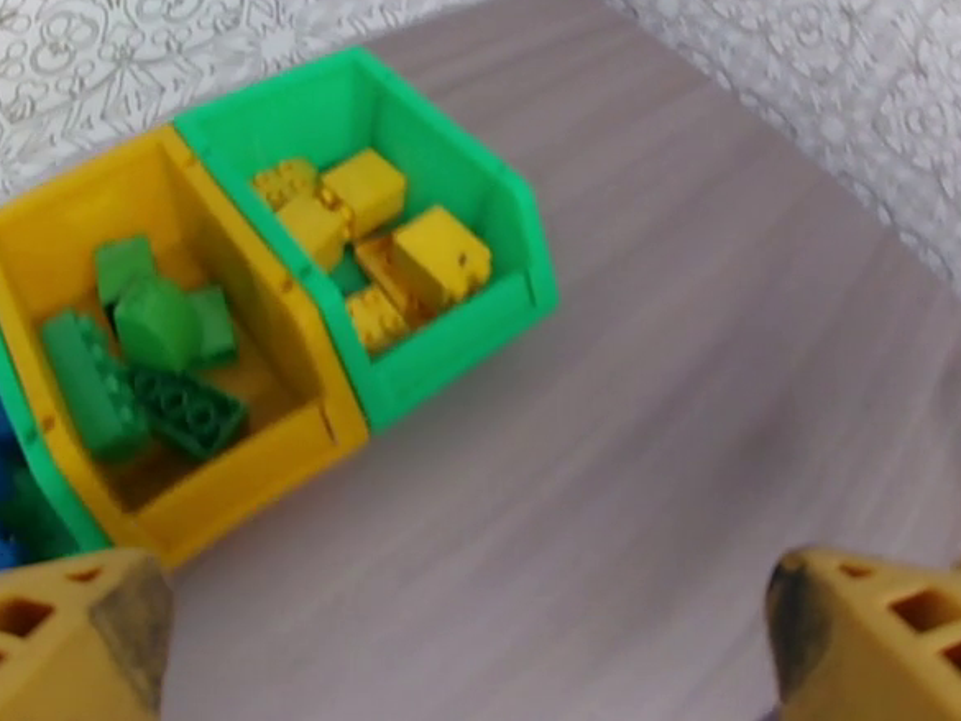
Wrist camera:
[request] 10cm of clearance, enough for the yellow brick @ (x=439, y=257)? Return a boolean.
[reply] true
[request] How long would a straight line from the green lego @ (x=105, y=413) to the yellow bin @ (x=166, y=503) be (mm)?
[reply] Best guess: 45mm.
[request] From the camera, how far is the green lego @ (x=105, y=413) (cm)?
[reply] The camera is 24.9cm from the green lego @ (x=105, y=413).
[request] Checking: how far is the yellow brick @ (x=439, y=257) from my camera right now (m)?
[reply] It's about 0.334m away.
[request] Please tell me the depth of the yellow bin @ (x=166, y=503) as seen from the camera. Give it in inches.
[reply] The yellow bin @ (x=166, y=503) sits about 9.5in away.
